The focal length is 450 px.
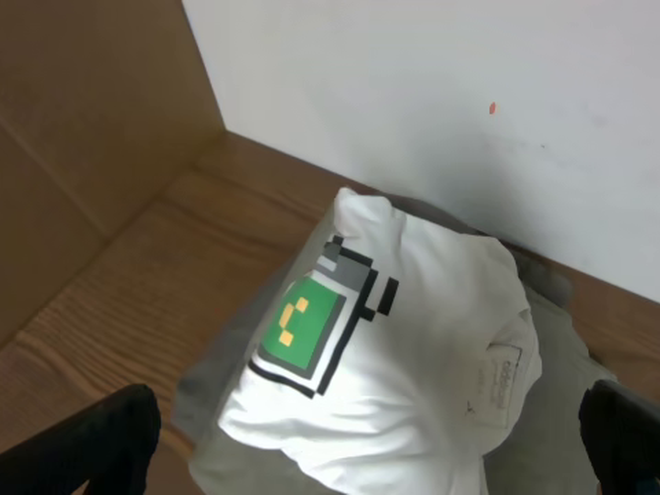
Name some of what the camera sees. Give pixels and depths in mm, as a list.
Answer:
- white T-shirt (396,345): 309 mm

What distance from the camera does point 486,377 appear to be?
307 mm

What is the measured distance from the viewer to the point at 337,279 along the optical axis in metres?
0.305

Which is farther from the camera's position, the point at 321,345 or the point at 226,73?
the point at 226,73

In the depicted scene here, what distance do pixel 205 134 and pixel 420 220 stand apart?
37.0 cm

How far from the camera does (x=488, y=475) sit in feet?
0.958

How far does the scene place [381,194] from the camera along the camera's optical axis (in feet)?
1.795

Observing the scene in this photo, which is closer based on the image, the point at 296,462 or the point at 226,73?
the point at 296,462

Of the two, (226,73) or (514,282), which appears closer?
(514,282)

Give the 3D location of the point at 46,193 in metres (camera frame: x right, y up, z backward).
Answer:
(-0.272, 0.052, -0.453)

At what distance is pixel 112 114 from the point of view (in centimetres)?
47.9

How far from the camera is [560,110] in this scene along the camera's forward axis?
350 millimetres

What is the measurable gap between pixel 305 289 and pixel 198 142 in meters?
0.365

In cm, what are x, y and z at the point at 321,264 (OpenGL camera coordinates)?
(-0.5, -1.2, -31.0)

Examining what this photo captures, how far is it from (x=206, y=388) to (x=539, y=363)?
0.271m

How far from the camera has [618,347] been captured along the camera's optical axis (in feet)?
1.383

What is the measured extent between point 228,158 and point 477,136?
0.334 m

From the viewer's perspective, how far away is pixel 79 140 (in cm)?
46.0
